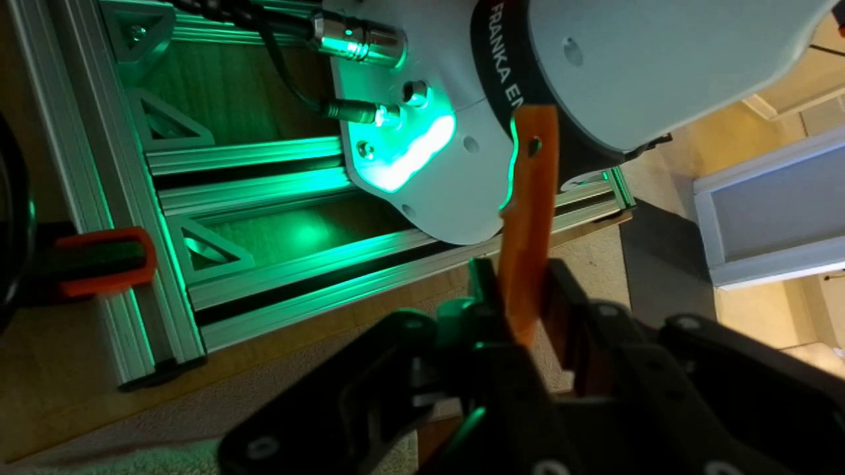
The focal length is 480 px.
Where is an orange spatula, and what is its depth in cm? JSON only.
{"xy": [531, 198], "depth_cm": 15.5}
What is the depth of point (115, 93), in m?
0.259
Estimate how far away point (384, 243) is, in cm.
33.3
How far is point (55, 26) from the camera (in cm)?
25.3
